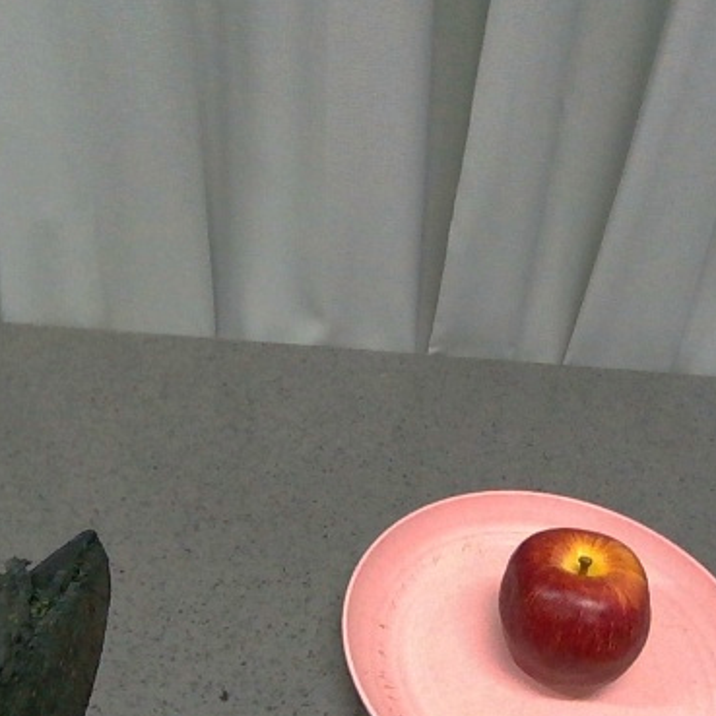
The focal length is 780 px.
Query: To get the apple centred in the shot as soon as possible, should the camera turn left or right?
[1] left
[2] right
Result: 2
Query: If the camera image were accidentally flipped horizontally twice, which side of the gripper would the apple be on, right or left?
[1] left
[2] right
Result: 2
